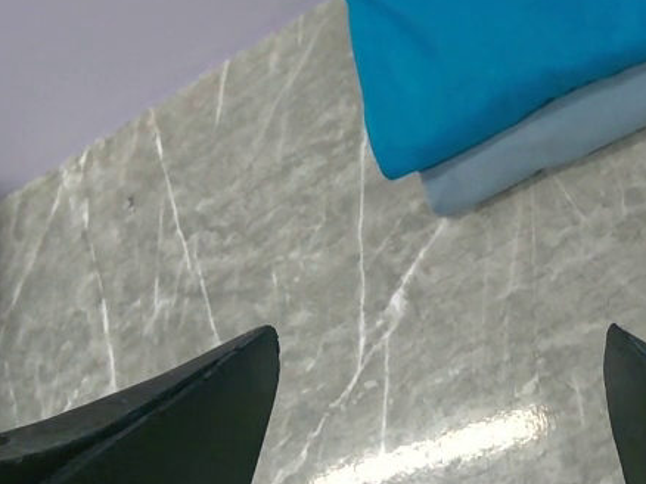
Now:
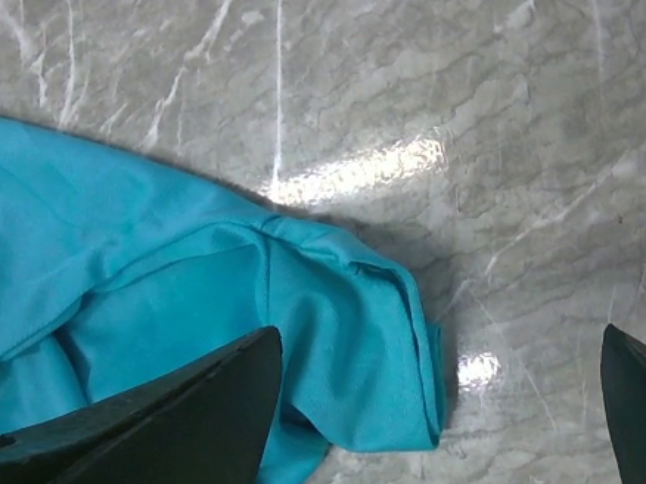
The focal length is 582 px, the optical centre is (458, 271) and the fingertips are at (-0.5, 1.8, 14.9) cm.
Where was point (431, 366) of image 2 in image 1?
out of view
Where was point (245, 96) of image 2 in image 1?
[363, 432]
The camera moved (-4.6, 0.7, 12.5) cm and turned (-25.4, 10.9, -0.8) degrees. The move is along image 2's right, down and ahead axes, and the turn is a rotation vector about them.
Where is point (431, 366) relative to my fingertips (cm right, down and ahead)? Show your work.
Same point in image 1: out of view, so can't triangulate
Depth by eye ≈ 21.6 cm
Right of the camera = (x - centre x) * depth / focal length = (431 - 458) * 21.6 / 582 = -1.0 cm
Down from the camera = (y - centre y) * depth / focal length = (366 - 271) * 21.6 / 582 = 3.5 cm
Offset = (right, down, depth) - fingertips = (-1.0, 3.5, 21.6) - (-0.5, 1.8, 14.9) = (-0.5, 1.7, 6.7) cm
If I closed now, would that point be between the fingertips? no
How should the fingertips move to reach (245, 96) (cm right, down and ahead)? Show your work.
Same point in image 1: (363, 432)
Lens distortion: small
With the camera's turn undone = (363, 432) rotated by (25.4, -10.9, 0.8) degrees = (245, 167)
Shift in y = 167 - 96 = 71 px
Pixels from centre = 167 - 271 = -104 px
Depth = (focal length * move down - pixels from centre * move ahead) / shift = (582 * 0.7 - (-104) * 12.5) / 71 = (407.4 - (-1300)) / 71 = 1707.4 / 71 = 24.0 cm
Right of the camera = (x - centre x) * depth / focal length = (245 - 458) * 24.0 / 582 = -8.8 cm
Down from the camera = (y - centre y) * depth / focal length = (96 - 271) * 24.0 / 582 = -7.2 cm
Offset = (right, down, depth) - fingertips = (-8.8, -7.2, 24.0) - (-0.5, 1.8, 14.9) = (-8.3, -9.0, 9.1) cm
If I closed now, would that point be between the fingertips? no
